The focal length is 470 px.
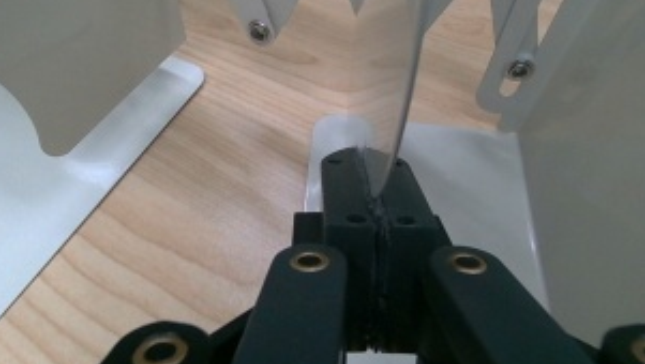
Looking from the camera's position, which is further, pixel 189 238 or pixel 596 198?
pixel 189 238

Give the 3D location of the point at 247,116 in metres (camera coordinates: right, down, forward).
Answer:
(-0.032, -0.028, 0.200)

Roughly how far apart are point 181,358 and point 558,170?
151 millimetres

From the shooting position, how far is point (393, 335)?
0.261 feet

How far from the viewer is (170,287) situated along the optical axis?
0.516 ft

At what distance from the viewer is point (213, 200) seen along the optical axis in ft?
0.579

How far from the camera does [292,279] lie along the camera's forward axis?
2.61 inches

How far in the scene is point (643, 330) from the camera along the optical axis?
0.060 metres

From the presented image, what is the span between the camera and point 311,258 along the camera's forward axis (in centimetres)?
7.2

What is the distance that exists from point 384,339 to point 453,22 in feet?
0.663

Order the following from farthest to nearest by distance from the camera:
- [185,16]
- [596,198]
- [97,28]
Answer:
[185,16] → [97,28] → [596,198]

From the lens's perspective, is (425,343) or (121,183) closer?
(425,343)

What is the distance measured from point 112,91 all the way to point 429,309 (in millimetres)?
160

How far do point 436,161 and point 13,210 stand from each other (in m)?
0.163

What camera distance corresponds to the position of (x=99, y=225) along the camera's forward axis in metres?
0.169

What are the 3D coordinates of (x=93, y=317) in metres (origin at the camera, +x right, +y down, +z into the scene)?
(-0.074, 0.044, 0.151)

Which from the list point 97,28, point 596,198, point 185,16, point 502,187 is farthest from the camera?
point 185,16

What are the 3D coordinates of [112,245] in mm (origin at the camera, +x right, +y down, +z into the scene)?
(-75, 22, 165)

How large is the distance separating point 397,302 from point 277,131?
0.423ft

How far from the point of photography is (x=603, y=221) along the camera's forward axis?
5.21 inches

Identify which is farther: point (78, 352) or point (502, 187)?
point (502, 187)

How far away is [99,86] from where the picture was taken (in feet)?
0.581

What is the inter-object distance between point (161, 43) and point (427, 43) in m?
0.126
